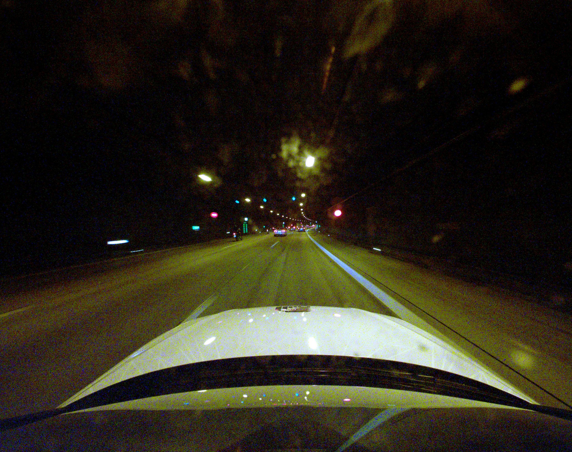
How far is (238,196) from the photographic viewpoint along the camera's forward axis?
24962 millimetres

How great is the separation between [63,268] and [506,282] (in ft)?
46.1

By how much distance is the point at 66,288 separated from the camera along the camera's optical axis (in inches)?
212

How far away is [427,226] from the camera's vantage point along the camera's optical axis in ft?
29.2

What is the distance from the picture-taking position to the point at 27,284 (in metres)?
5.86

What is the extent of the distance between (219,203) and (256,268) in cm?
2181

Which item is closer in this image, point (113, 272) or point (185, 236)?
point (113, 272)

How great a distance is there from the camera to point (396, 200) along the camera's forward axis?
11.5 m

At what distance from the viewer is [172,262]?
932 centimetres

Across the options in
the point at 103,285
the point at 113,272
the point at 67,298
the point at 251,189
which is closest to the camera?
the point at 67,298

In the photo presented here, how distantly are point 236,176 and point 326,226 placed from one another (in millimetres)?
27417

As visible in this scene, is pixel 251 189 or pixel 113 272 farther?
pixel 251 189

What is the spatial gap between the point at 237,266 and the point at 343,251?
22.6 ft

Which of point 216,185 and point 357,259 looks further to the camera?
point 216,185

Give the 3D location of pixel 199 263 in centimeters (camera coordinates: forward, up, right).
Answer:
(895, -159, -377)

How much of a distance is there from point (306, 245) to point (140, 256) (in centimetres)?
1040

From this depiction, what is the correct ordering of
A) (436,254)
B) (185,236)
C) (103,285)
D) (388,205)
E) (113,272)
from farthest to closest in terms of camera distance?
(185,236)
(388,205)
(436,254)
(113,272)
(103,285)

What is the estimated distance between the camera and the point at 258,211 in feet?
149

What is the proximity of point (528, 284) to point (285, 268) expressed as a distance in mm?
6193

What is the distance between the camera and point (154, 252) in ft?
42.7

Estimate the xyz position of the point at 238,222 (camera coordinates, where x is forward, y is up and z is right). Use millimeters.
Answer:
(38118, 467, -9268)

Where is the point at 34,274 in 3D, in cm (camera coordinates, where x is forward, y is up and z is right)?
(713, -163, -853)

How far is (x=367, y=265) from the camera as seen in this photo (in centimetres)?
808
